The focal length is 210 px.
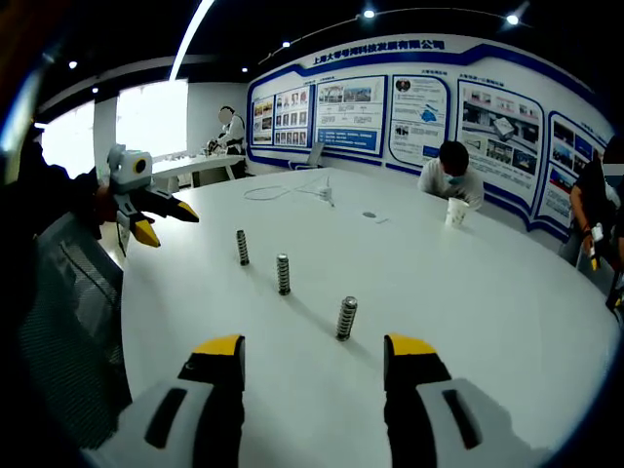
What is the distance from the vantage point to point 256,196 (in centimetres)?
67.0

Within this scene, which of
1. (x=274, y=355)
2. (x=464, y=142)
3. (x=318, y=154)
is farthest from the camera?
(x=318, y=154)

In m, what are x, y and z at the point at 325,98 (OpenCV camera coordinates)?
(0.138, -2.061, 2.469)

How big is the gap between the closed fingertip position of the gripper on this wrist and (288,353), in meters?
0.09

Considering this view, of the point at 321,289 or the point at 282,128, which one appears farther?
the point at 282,128

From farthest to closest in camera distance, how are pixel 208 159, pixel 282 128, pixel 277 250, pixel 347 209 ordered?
pixel 282 128, pixel 208 159, pixel 347 209, pixel 277 250

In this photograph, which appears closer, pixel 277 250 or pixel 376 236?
pixel 277 250

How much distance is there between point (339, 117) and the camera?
2.43 metres

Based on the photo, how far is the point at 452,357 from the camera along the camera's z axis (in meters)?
0.17

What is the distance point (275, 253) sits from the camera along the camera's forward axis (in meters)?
0.36

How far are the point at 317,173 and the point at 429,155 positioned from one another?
144.8 cm

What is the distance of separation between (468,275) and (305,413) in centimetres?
36.7

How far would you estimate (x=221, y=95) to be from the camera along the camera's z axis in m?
3.52

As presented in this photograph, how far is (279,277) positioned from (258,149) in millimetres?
4574

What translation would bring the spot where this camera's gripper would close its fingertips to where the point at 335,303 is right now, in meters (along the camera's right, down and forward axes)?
(0.022, 0.020, 0.133)

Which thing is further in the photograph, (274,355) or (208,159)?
(208,159)

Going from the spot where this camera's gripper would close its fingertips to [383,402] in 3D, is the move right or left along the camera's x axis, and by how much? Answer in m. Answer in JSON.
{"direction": "right", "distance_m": 0.059}

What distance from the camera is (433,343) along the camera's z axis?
7.62 inches

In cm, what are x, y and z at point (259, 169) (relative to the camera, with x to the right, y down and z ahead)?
(-126.6, -162.6, 434.4)

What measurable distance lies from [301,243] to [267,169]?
4.13 m

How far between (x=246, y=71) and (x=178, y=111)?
5.719ft

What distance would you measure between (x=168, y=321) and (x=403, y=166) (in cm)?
239.3

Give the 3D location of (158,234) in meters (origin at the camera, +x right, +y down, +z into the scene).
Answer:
(-0.387, -0.016, 0.397)

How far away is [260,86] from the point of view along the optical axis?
3444 mm

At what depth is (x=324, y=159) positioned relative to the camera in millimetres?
2891

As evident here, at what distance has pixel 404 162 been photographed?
2.03 meters

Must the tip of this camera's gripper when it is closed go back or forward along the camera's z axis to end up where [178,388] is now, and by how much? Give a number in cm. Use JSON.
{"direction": "back", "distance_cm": 7.6}
